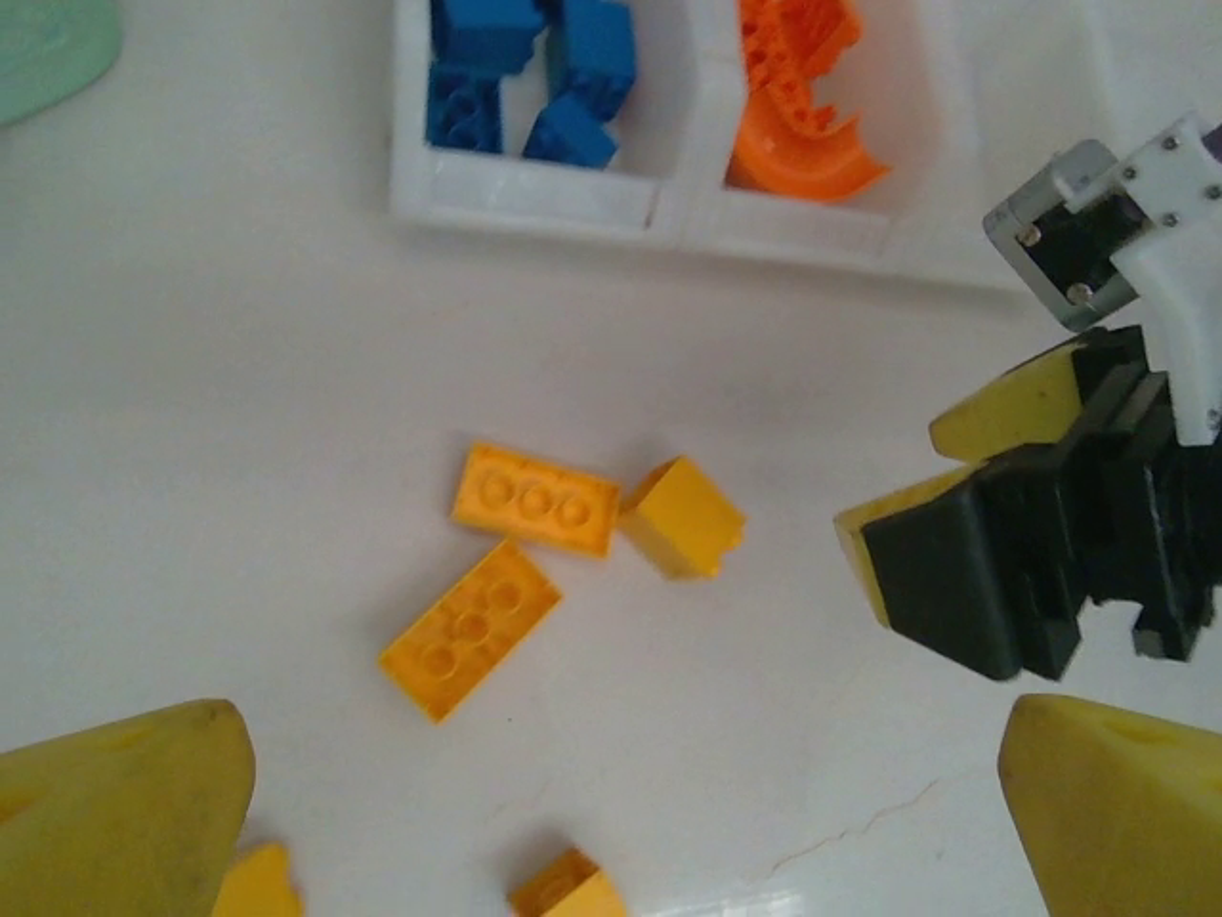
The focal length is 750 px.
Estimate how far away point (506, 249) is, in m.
0.327
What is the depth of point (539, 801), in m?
0.280
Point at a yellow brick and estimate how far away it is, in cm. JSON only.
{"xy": [482, 619], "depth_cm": 26.8}
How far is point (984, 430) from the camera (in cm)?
28.6
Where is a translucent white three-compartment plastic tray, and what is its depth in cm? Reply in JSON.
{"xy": [969, 90], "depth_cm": 33.8}
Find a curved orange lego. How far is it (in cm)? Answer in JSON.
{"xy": [791, 151], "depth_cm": 33.9}
